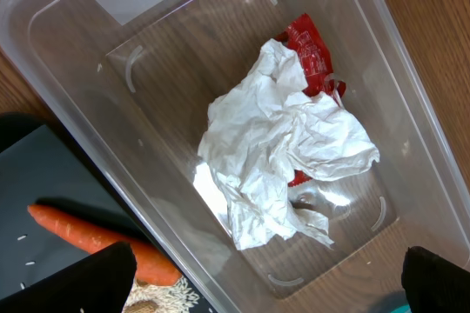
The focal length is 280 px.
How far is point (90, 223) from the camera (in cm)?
23.6
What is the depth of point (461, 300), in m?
0.068
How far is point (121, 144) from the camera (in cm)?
24.2
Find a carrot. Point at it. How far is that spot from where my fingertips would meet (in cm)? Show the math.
Where the fingertips would meet: at (268, 257), depth ≈ 9.5 cm
Carrot: at (88, 236), depth ≈ 22.8 cm
Forward = object depth - fingertip depth = 22.8 - 9.5 = 13.3 cm
Right of the fingertips ≈ -14.8 cm
Down from the fingertips ≈ 3.0 cm
Distance = √(forward² + right² + down²) = √(13.3² + (-14.8)² + 3.0²) = 20.1 cm
